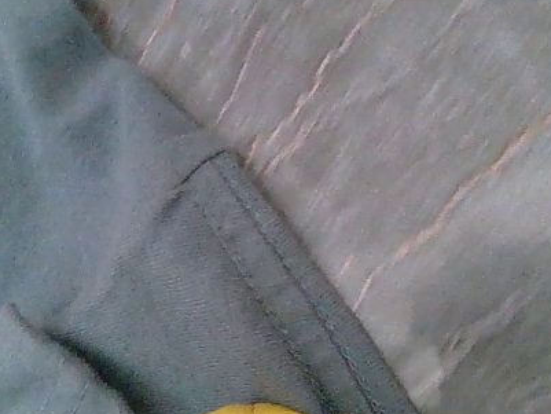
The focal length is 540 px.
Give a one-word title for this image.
Fabric
Say the depth of pixel (280, 142). A rough figure will do.
4 inches
ok so pixel (63, 347) and pixel (520, 17), which one is further away from the camera in this shot
pixel (63, 347)
Depth reading at pixel (345, 400)? A rough figure will do.
4 inches
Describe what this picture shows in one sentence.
A piece of grey-blue fabric with a stitched edge lies on a greyish surface streaked with pale pinkish lines, and part of something yellow shows at the bottom.
From where this photo was taken, how far away is the stitched hem at (265, 275)? A rough figure will do.
4 inches
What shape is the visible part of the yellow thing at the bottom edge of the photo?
The part in view has a rounded, dome-like top.
